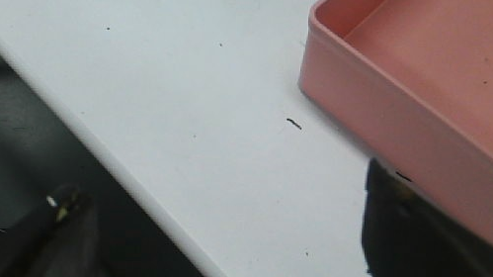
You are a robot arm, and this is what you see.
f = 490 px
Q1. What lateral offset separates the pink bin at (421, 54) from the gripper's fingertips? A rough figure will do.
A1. Right: 18 cm.

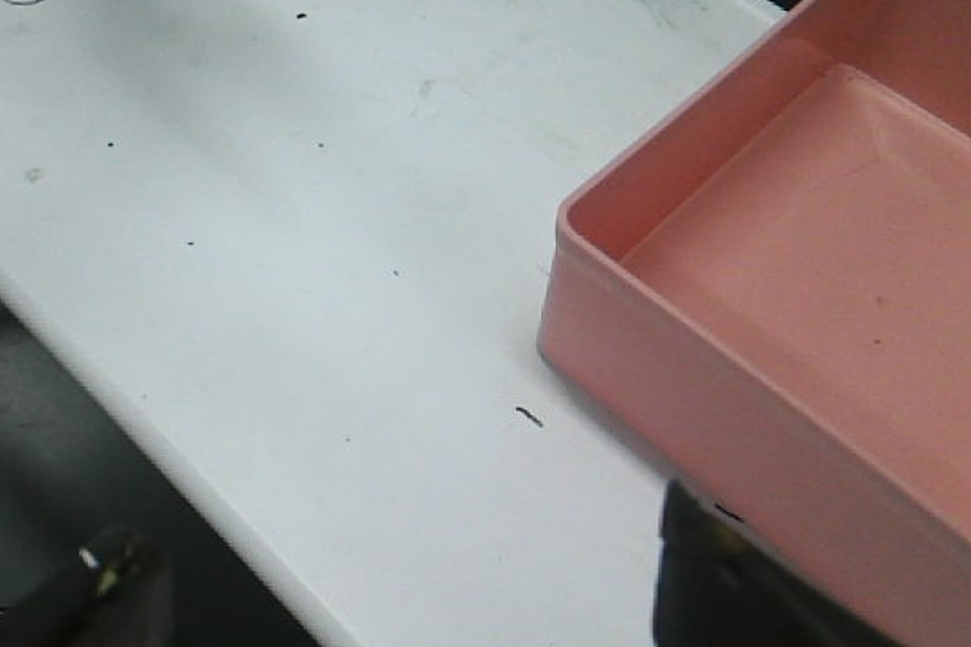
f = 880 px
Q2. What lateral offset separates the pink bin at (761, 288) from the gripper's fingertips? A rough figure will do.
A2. Right: 19 cm.

